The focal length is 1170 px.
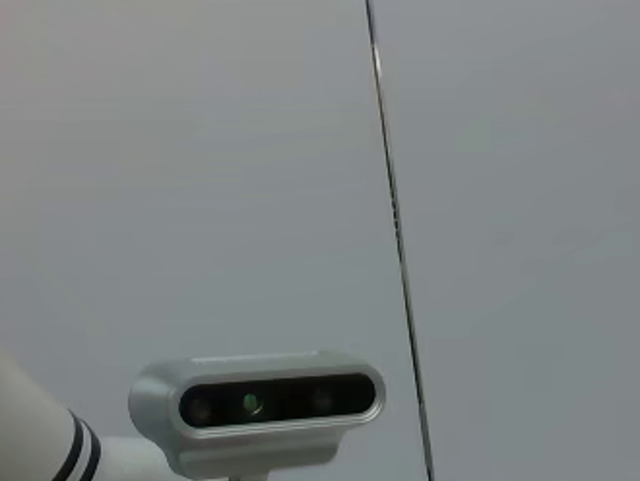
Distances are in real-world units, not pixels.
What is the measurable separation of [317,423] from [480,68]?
458 millimetres

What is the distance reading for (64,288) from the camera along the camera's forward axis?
81.7 cm

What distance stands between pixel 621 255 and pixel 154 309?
33.1 cm

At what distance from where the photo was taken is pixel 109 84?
83.2 cm

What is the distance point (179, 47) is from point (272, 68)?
0.216 feet

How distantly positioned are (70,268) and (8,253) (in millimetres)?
43

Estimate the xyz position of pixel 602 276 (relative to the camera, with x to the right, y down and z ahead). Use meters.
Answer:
(0.200, 0.025, 0.825)

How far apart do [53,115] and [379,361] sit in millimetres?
282

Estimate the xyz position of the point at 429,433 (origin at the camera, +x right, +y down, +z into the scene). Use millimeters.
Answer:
(77, 135, 813)

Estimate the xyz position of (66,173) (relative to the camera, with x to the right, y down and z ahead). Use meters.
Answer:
(-0.174, -0.046, 0.825)

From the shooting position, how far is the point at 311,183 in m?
0.83

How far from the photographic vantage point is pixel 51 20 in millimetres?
835

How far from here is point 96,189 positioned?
2.705ft

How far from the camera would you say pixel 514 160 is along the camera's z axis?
832mm

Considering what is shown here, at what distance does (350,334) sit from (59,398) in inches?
8.02

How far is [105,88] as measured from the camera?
0.83m

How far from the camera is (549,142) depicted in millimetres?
833

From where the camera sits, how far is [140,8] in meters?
0.84
